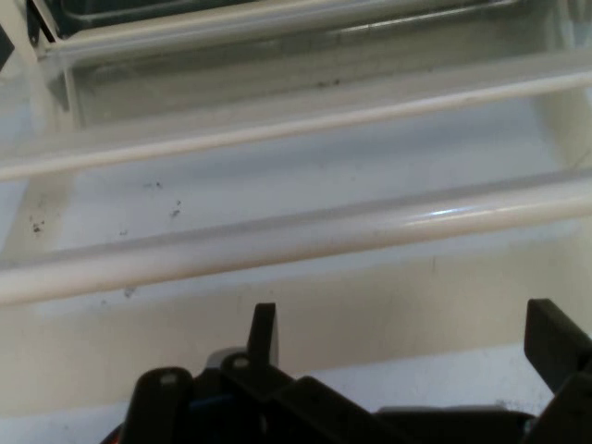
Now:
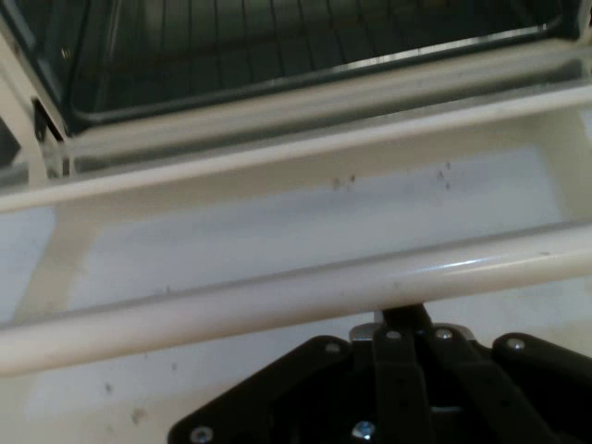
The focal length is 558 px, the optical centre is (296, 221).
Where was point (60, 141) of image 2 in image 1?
[52, 42]
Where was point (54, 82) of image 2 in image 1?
out of view
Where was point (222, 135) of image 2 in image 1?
[210, 39]
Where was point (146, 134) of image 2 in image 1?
[136, 37]
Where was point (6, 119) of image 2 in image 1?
[0, 17]
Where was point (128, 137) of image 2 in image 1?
[118, 39]
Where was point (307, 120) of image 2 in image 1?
[293, 26]
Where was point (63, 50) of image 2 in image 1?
out of view
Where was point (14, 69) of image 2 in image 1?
out of view
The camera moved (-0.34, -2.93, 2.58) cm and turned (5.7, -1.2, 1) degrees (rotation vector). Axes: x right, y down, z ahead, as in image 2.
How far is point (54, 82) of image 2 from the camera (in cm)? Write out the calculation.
Same point in image 1: out of view, so can't triangulate
Depth ≈ 40.7 cm
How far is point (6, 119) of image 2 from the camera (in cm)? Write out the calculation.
Same point in image 1: (0, 17)
Lens distortion: small
Without the rotation = (0, 17) rotated by (-5.7, 1.2, -1) degrees = (20, 85)
Disparity in y = 85 - 119 = -34 px
Pixels from centre = 85 - 221 = -136 px
Depth = (focal length * move down - pixels from centre * move ahead) / disparity = (558 * (-2.93) - (-136) * 2.58) / (-34) = (-1634.94 - (-350.88)) / (-34) = -1284.06 / (-34) = 37.8 cm
